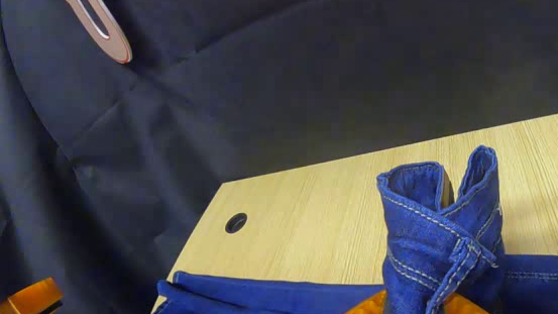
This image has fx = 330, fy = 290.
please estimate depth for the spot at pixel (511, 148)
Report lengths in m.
Approx. 0.352 meters
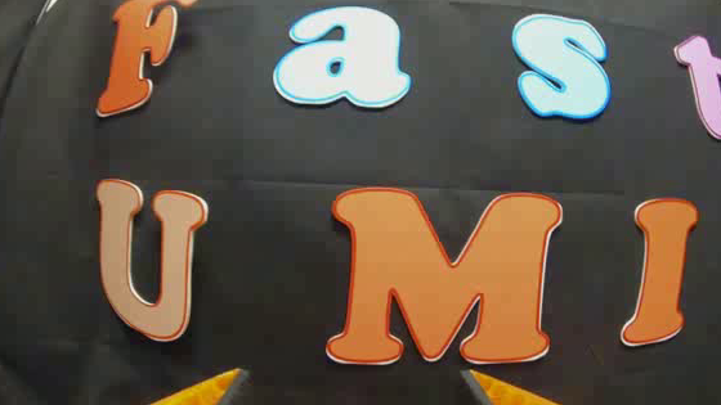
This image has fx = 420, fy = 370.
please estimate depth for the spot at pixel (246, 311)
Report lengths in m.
Approx. 0.644 meters
